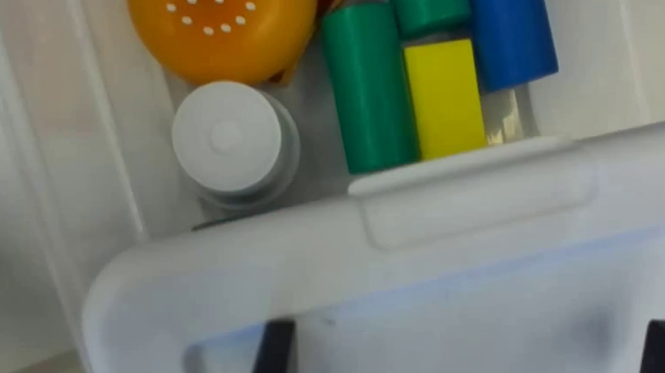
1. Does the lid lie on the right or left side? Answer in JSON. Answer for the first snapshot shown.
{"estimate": "left"}
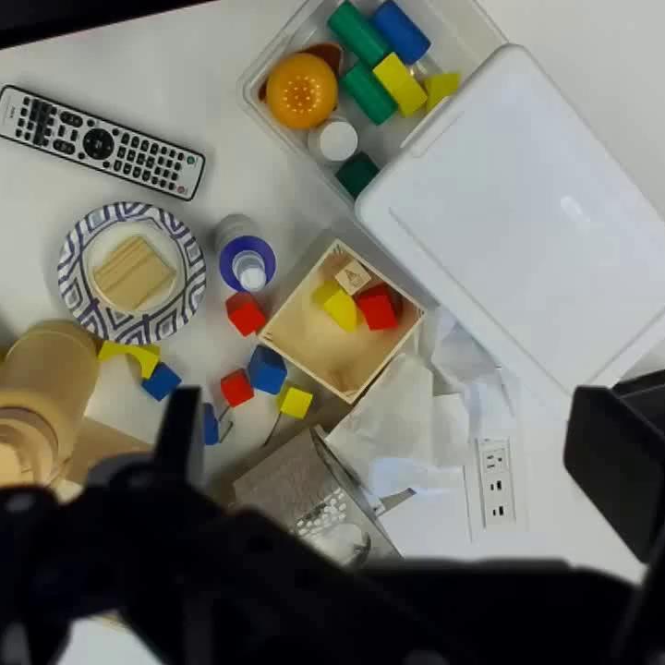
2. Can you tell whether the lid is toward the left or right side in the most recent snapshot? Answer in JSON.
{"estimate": "right"}
